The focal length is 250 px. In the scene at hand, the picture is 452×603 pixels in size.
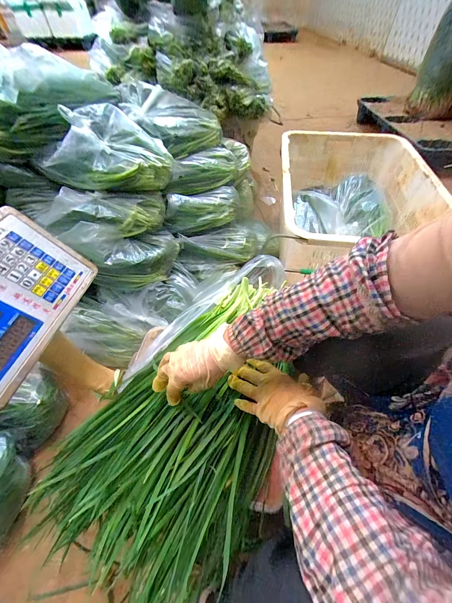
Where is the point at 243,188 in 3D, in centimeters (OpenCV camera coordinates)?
(7.2, -45.2, 98.8)

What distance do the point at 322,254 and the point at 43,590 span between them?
96.0cm

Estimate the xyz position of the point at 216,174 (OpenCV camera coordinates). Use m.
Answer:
(-0.033, -0.446, 0.866)

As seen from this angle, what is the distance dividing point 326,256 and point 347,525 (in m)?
0.587

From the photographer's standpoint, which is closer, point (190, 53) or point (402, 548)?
point (402, 548)

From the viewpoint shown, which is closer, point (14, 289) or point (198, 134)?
point (14, 289)

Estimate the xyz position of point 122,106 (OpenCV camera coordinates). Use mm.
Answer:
(-307, -575, 726)

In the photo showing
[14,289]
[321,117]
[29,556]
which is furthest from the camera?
[321,117]

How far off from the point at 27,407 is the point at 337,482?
2.229ft

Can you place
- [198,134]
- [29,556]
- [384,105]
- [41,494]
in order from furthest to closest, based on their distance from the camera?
1. [384,105]
2. [198,134]
3. [29,556]
4. [41,494]

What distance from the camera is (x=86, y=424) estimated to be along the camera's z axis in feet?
1.469

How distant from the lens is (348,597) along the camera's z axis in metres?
0.182

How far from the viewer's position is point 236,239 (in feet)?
2.846

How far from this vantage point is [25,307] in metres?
0.335

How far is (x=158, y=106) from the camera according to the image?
87.3cm

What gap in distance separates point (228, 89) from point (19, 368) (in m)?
1.167

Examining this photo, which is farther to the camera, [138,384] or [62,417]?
[62,417]

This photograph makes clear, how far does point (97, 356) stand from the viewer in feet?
2.241

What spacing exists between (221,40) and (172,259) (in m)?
0.910

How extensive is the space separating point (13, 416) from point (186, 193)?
766 millimetres

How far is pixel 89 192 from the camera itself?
66.0 centimetres

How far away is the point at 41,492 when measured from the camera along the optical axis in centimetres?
40.1

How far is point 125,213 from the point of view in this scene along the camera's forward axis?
26.36 inches
